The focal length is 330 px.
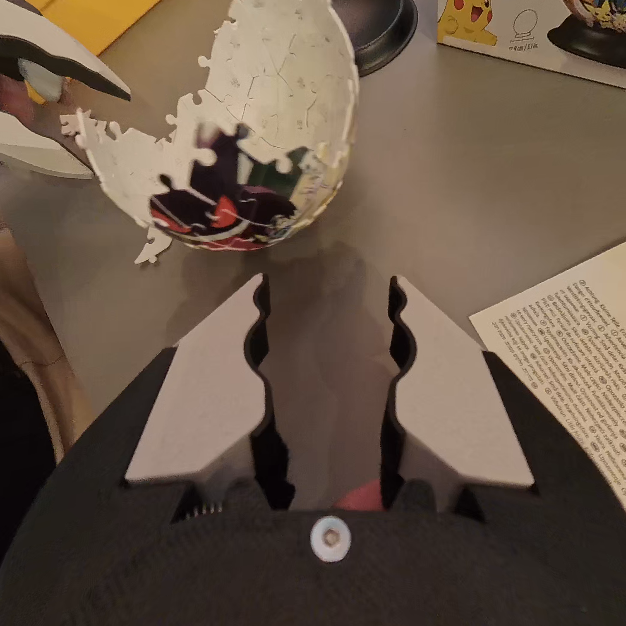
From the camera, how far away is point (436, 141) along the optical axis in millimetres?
203

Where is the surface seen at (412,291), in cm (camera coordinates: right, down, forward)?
(3.6, -0.8, 11.7)

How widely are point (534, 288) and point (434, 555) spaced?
0.510ft

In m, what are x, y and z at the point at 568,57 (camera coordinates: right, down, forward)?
(0.144, -0.144, 0.178)

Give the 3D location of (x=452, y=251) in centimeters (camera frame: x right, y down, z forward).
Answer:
(7.8, -3.5, 18.0)

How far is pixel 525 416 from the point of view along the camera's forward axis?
7.1cm

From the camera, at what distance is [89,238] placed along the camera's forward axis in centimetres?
28.0

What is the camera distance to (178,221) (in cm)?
15.0

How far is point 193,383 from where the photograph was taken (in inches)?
3.26

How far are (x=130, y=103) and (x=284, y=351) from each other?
29.0 centimetres

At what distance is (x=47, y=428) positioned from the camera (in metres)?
0.257

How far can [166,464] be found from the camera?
0.065m

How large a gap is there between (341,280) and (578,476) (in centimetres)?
15.0

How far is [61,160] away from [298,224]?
0.162 metres

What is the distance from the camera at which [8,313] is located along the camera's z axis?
291 millimetres

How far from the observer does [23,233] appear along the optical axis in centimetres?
30.9

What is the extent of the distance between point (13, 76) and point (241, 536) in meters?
0.332

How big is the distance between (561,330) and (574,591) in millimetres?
137
